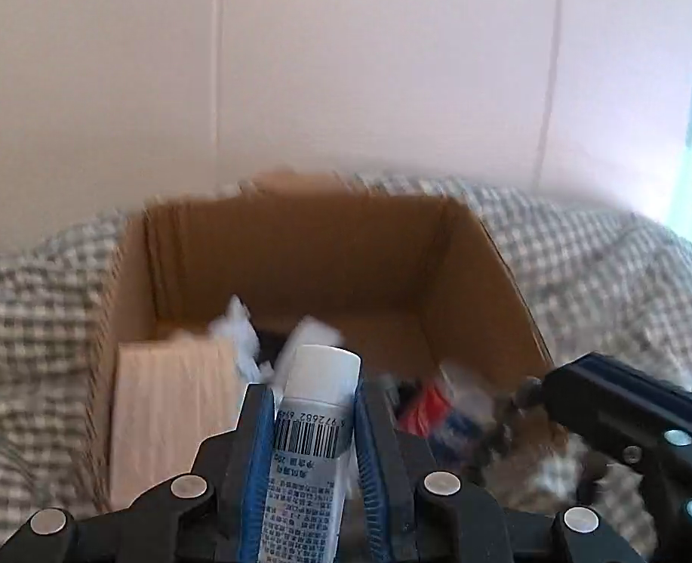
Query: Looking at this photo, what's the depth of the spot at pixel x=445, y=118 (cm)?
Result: 49.6 cm.
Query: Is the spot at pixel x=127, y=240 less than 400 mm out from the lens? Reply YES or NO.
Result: YES.
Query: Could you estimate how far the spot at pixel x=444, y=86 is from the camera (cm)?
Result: 47.8 cm.
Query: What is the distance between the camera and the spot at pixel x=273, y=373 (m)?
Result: 0.338 m.
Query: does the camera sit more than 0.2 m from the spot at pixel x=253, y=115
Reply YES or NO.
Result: YES.
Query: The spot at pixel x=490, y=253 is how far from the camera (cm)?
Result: 33.6 cm.
